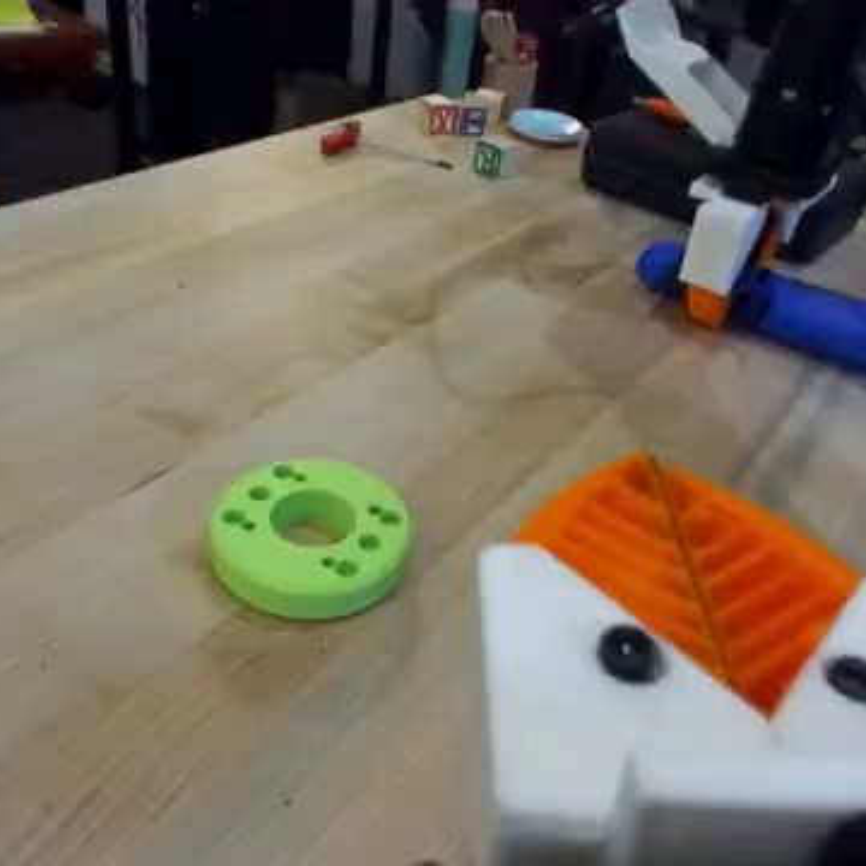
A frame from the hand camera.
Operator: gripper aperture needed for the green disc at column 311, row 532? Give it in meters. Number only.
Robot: 0.086
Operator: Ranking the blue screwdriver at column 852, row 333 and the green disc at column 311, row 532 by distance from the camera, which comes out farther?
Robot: blue screwdriver
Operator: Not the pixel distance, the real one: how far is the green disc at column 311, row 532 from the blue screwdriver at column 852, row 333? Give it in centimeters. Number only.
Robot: 40.0
